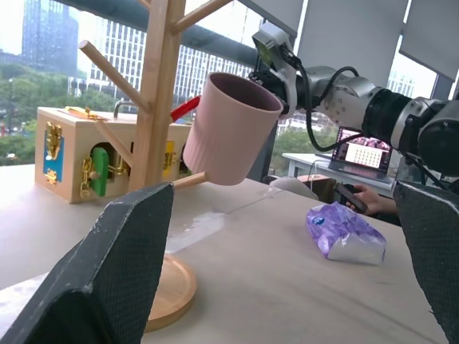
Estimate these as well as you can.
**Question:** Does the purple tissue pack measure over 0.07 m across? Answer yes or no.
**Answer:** yes

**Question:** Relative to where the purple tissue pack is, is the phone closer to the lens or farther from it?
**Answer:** farther

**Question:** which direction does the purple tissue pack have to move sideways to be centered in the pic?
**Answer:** left

